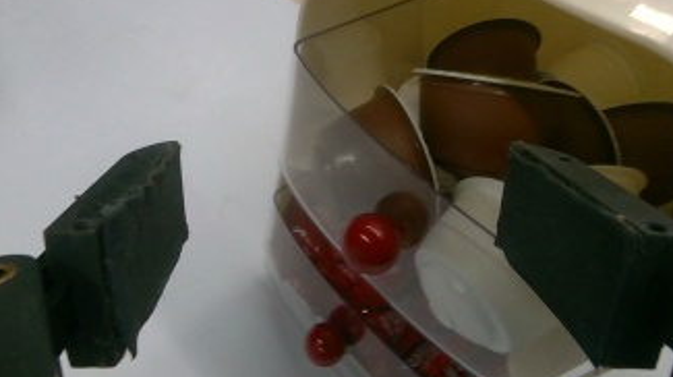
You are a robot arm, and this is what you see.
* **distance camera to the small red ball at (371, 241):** 12cm
